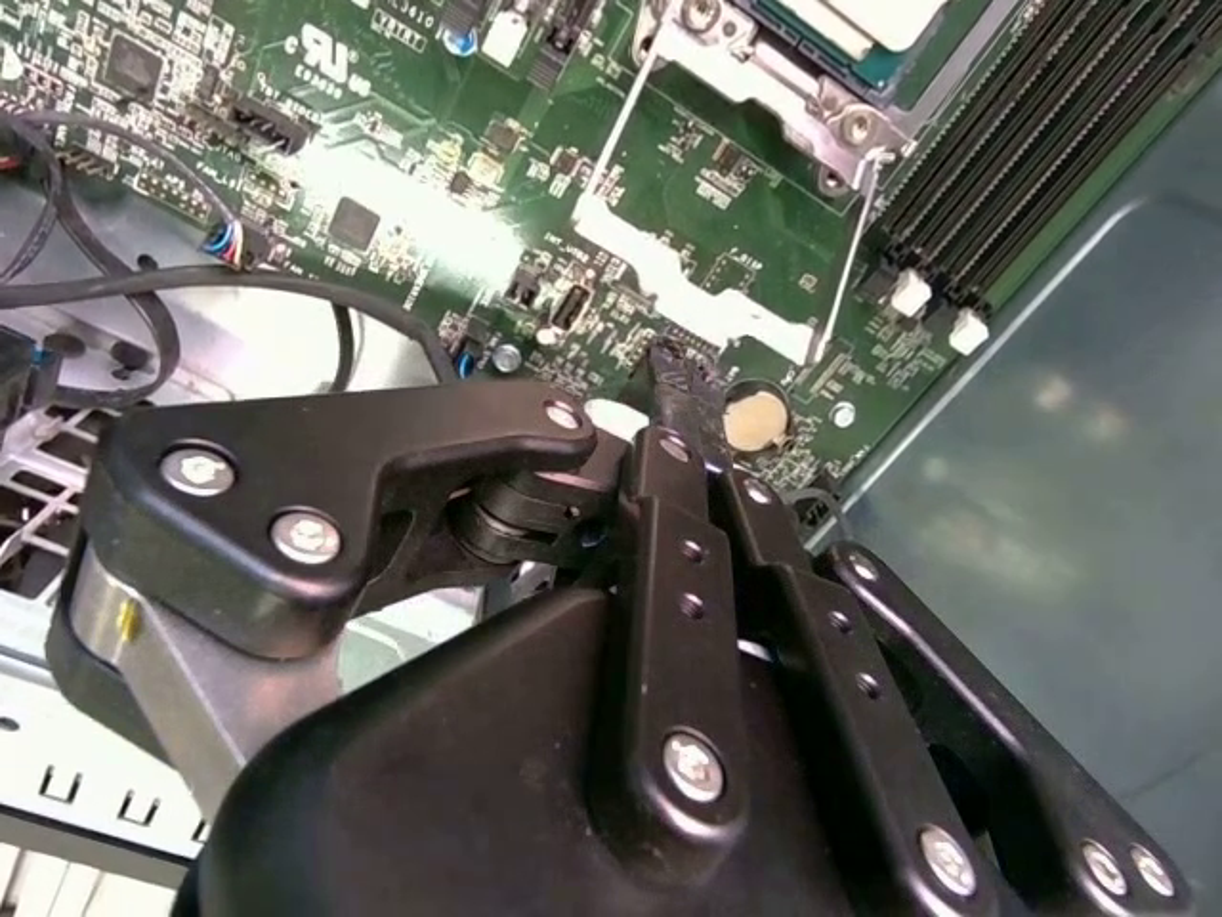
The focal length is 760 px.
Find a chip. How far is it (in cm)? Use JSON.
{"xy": [134, 67], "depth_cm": 17.6}
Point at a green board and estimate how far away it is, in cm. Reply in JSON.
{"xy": [413, 115], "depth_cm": 18.3}
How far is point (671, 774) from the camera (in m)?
0.061
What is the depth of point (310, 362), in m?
0.232
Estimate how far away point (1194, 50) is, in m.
0.175
